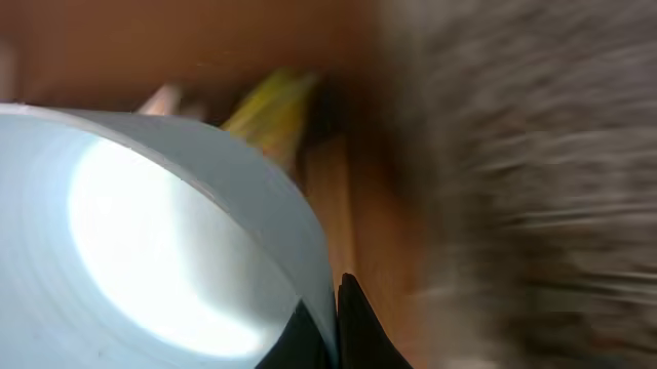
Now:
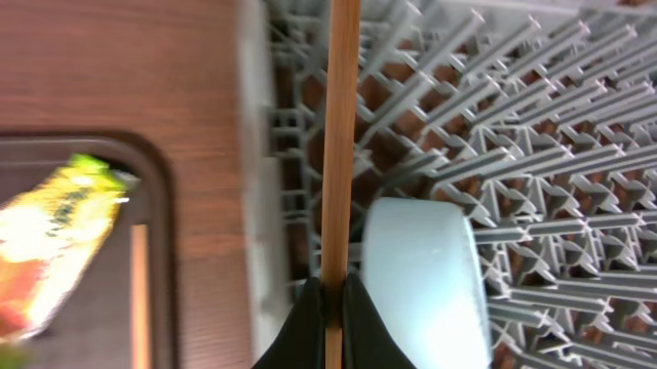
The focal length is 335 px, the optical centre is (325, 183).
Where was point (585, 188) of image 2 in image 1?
out of view
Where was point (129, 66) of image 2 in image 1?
[287, 38]
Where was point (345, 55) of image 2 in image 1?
moved
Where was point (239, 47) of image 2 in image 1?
[366, 16]
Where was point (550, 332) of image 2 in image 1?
out of view
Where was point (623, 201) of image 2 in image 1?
out of view
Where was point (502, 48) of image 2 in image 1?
out of view
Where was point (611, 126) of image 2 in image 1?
out of view
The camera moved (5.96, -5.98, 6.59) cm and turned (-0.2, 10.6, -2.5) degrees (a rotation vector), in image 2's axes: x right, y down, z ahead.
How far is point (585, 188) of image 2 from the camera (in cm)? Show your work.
Match in image 1: out of view, so can't triangulate
Depth: about 33.7 cm
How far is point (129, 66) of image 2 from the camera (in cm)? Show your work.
Match in image 1: (287, 38)
Lens distortion: small
With the camera's turn undone = (287, 38) rotated by (0.2, -10.6, 2.5) degrees = (229, 28)
Shift in x = 229 - 129 = 100 px
Pixels from centre = 229 - 325 = -96 px
Depth = (focal length * move right - pixels from centre * move ahead) / shift = (335 * 5.96 - (-96) * 6.59) / 100 = (1996.6 - (-632.64)) / 100 = 2629.24 / 100 = 26.3 cm
